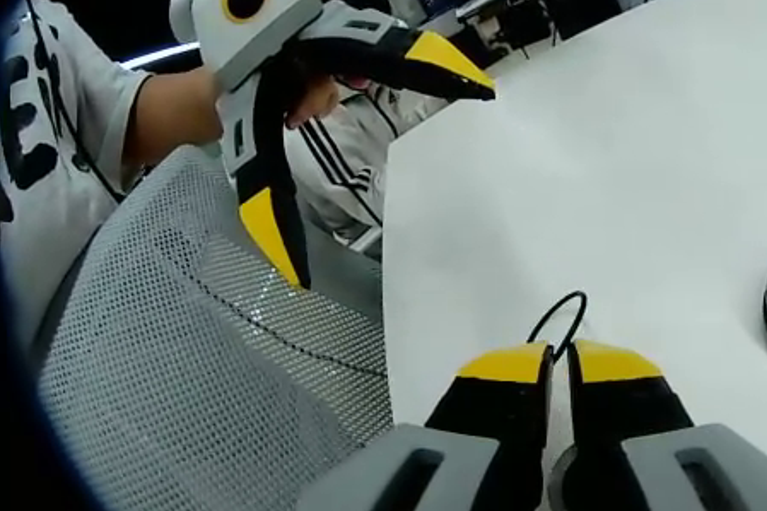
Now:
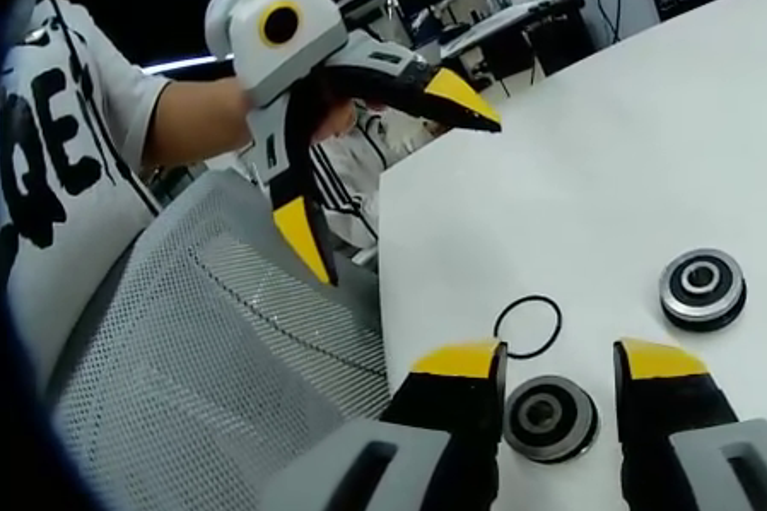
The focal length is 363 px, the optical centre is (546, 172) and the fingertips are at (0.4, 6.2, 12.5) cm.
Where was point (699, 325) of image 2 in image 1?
out of view
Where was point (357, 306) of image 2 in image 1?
[355, 300]
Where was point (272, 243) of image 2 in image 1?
[243, 238]
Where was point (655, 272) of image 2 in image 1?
[749, 272]
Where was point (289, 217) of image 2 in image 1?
[255, 212]
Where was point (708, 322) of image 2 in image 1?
out of view
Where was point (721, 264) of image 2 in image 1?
out of view
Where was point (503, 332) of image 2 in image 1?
[544, 332]
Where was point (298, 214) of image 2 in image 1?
[265, 208]
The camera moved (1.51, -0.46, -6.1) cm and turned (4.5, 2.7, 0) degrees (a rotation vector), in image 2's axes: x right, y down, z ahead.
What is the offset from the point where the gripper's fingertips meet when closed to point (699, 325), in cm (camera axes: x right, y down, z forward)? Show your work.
Same point in image 1: out of view, so can't triangulate
Depth by eye ≈ 14.6 cm
Right of the camera ≈ 7.0 cm
Down from the camera ≈ 7.1 cm
From the fingertips = (right, down, depth) - fingertips = (7.0, 7.1, 14.6) - (0.4, 6.2, 12.5) = (6.6, 0.9, 2.1) cm
Between the fingers? no
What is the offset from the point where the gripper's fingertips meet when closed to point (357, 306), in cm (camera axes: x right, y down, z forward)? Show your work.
Same point in image 1: (355, 300)
Lens distortion: too large to triangulate
Depth by eye ≈ 25.3 cm
Right of the camera ≈ -15.4 cm
Down from the camera ≈ 11.0 cm
From the fingertips = (right, down, depth) - fingertips = (-15.4, 11.0, 25.3) - (0.4, 6.2, 12.5) = (-15.8, 4.8, 12.8) cm
Between the fingers? no
